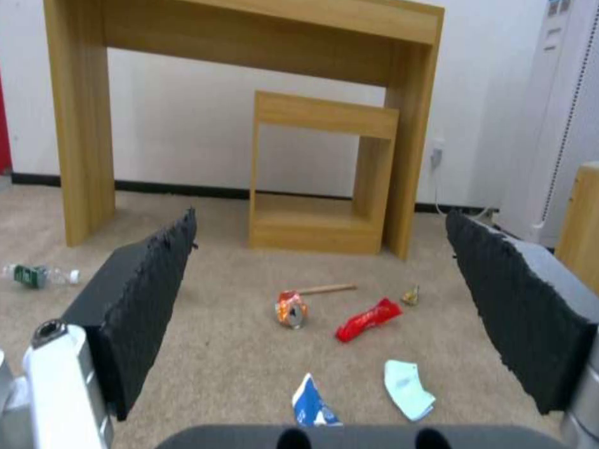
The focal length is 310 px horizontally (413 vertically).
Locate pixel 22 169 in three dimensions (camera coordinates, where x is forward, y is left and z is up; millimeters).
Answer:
(1577, 1470, 218)

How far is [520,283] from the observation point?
0.288ft

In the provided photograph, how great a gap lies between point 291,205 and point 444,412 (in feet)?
3.144

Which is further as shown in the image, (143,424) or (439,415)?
(439,415)

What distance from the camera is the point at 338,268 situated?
1.212m

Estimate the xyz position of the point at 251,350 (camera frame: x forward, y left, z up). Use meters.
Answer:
(0.779, 0.126, -0.243)

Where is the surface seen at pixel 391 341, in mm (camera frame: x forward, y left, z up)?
(873, -265, -253)

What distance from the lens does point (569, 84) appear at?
1402 millimetres

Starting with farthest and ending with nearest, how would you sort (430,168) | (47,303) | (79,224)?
(430,168) → (79,224) → (47,303)

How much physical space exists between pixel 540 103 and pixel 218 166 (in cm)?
172.2

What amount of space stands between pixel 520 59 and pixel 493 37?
8.89 inches

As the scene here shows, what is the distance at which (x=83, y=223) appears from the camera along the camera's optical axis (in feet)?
3.828

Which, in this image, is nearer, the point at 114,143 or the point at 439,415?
the point at 439,415

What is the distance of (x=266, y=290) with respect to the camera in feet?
3.325

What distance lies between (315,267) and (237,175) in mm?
806

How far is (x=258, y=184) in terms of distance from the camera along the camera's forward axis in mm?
1804

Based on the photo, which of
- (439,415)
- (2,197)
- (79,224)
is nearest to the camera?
(439,415)

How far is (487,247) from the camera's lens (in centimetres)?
10.0

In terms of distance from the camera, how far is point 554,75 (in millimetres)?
1468

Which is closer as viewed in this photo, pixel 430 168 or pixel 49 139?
pixel 49 139

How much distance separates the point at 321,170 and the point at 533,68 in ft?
3.876

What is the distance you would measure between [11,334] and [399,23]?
1386 millimetres

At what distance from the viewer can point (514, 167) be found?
1668mm
